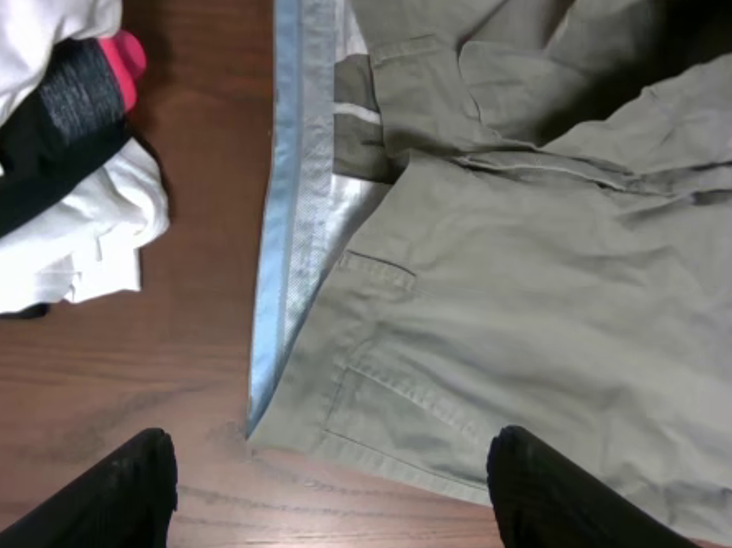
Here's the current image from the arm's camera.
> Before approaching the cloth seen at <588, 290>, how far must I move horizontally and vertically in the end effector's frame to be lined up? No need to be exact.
right: 7 in; down: 4 in
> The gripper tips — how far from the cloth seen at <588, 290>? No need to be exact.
about 13 in
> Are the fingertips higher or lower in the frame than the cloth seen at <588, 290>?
lower
